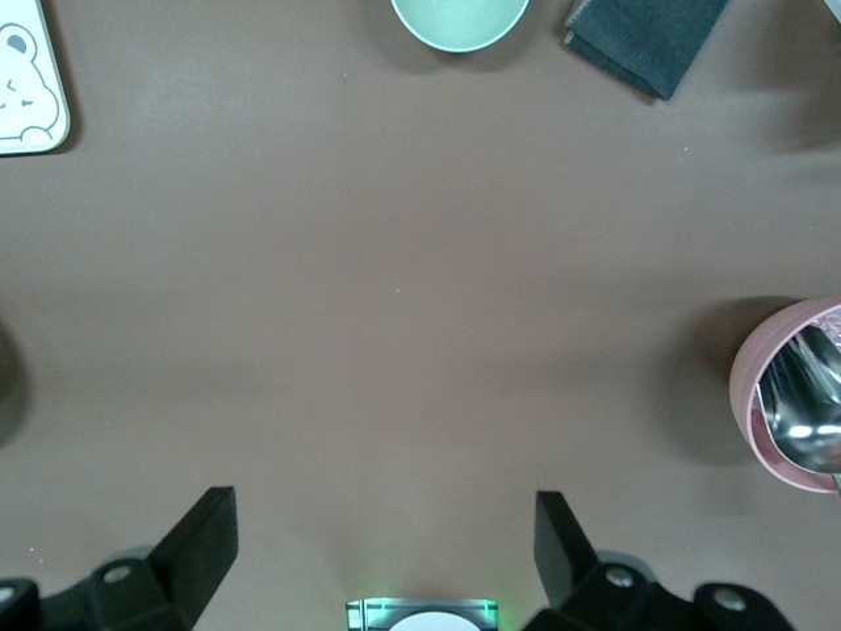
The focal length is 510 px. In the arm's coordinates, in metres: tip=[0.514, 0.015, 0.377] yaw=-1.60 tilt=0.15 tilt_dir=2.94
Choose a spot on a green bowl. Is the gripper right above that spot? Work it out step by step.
Green bowl: at (448, 25)
Going straight down, the gripper lands at: (419, 279)
Error right in the picture ≈ 0.029 m
Error up in the picture ≈ 0.234 m
Picture right, in the arm's axes = (cos(yaw), sin(yaw)) = (cos(-1.60), sin(-1.60)) = (-0.029, -1.000)
Picture up, in the arm's axes = (-sin(yaw), cos(yaw)) = (1.000, -0.029)
Move = error right * picture right + error up * picture up = 0.029 * (-0.029, -1.000) + 0.234 * (1.000, -0.029) = (0.233, -0.036) m
Goal = tip + move = (0.514, 0.015) + (0.233, -0.036) = (0.747, -0.021) m
Distance to move = sqrt(0.233^2 + (-0.036)^2) = 0.236 m
Lined up (within 0.02 m)? 0.236 >= 0.02, so no
